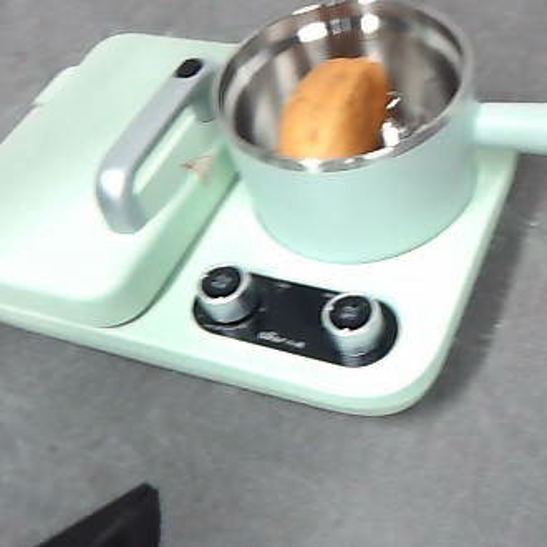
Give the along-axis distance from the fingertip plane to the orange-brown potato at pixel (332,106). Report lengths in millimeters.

The forward distance from the fingertips along the approach axis to the orange-brown potato at pixel (332,106) is 346 mm.

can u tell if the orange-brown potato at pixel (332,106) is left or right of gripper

With the gripper as reference, the orange-brown potato at pixel (332,106) sits to the left.

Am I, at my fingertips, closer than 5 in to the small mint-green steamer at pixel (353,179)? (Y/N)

N

